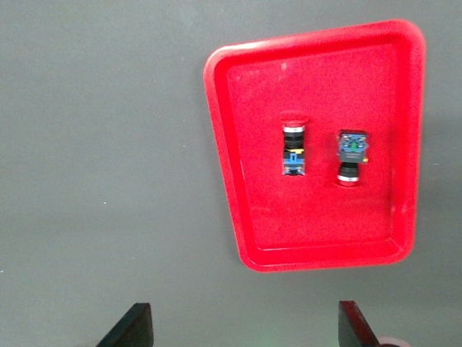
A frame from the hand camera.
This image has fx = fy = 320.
How far are you from the red tray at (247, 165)? Measure from the fingertips. A rough figure will do. Reply in plain English.
My estimate: 13in.
